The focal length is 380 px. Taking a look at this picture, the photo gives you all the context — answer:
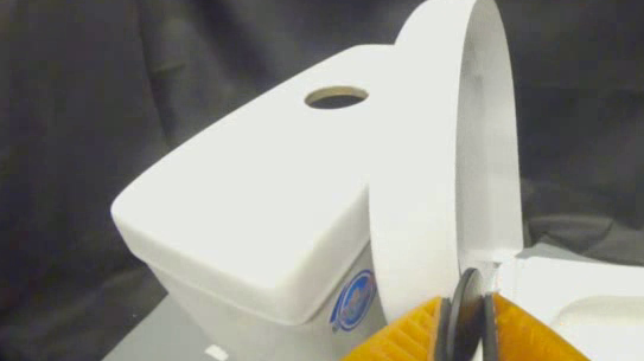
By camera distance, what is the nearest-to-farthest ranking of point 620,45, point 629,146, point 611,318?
1. point 611,318
2. point 620,45
3. point 629,146

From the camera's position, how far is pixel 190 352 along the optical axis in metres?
0.652

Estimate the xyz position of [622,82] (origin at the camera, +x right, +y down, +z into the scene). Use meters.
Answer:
(0.737, -0.289, 0.713)

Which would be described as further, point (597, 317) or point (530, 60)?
point (530, 60)

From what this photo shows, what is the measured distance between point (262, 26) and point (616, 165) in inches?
42.92

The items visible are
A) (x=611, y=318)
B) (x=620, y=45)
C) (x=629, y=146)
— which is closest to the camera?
(x=611, y=318)

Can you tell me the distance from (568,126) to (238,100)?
918 millimetres

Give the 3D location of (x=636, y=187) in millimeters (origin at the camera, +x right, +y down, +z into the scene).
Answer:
(909, 44, 848)

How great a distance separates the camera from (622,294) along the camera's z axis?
0.398m

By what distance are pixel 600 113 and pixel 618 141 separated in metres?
0.126

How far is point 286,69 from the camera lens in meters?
0.974

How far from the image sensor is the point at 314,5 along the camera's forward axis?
856 mm

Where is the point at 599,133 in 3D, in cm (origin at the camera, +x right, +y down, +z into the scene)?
(73.7, -14.3, 82.4)

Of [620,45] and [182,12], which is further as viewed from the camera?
[182,12]

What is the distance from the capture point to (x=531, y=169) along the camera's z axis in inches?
38.42

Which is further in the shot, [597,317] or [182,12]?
[182,12]

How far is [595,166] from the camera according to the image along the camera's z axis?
886 mm

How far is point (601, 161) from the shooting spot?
86.9cm

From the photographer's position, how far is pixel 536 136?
2.974ft

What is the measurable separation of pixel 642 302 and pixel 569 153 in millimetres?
641

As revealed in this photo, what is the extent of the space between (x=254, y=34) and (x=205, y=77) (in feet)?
0.663

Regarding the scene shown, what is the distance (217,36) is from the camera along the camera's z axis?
3.175ft

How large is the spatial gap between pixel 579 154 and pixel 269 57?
2.999 ft
